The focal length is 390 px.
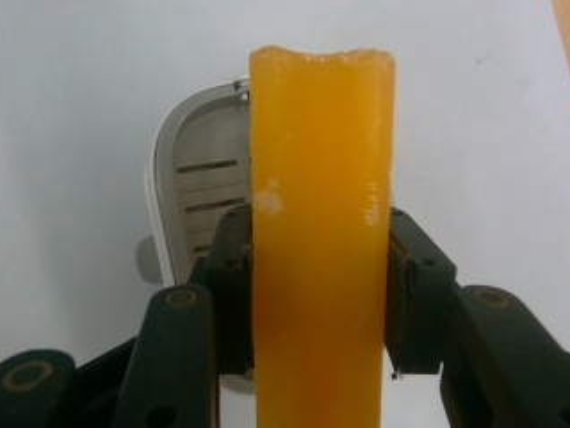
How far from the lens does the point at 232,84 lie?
15.0cm

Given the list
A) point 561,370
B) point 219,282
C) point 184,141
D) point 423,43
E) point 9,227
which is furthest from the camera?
point 423,43

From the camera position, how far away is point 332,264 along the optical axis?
81 millimetres

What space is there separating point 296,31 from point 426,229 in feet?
0.419

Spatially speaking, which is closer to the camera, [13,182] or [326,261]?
[326,261]

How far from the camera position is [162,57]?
195 mm

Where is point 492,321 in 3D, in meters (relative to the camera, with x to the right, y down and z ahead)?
(0.034, 0.018, 0.064)

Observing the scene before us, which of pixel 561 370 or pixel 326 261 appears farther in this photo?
pixel 326 261

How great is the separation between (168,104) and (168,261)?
92 millimetres

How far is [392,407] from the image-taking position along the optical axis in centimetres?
21.1

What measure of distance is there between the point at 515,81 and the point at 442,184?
0.245ft

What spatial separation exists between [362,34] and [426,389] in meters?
0.197

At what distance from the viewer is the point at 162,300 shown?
71mm

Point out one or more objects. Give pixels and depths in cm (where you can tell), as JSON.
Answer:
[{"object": "dish", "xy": [198, 188], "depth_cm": 15.3}, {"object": "orange bar", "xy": [321, 179]}]

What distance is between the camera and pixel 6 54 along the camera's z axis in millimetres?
185

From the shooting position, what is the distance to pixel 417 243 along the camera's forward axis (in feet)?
0.278

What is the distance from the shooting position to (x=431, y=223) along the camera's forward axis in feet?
0.705

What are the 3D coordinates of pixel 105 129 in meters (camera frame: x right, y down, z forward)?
(-0.089, -0.042, 0.191)
